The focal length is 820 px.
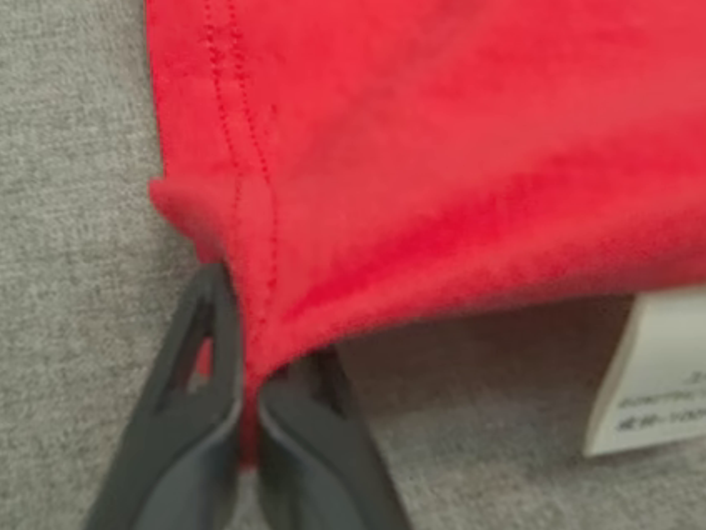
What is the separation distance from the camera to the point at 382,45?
16.5 cm

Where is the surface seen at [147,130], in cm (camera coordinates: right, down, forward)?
(-3.6, -2.4, 14.4)

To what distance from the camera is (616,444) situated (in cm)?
12.6

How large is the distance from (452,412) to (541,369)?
0.68 inches

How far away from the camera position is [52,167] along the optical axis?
13.6 cm

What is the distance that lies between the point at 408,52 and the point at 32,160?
74 millimetres

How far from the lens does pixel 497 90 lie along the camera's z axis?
0.501 ft

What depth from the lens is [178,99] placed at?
5.78 inches

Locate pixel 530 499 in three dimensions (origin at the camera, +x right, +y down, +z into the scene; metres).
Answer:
(0.025, 0.034, 0.124)

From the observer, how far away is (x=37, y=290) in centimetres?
12.3

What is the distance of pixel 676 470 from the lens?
0.432 feet

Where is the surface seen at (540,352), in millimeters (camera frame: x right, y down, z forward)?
(29, 14, 137)

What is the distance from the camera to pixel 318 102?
15.2cm

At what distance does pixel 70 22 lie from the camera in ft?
0.512
